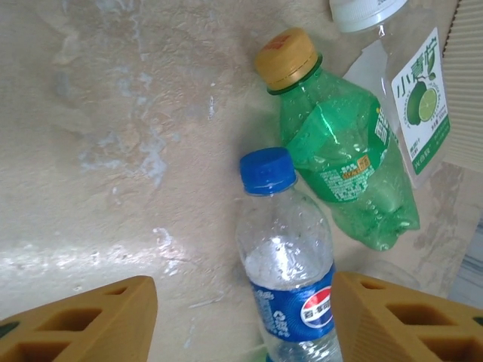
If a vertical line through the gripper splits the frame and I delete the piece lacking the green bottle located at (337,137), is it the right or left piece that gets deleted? left
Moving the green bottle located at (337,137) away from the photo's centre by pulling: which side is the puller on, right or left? right
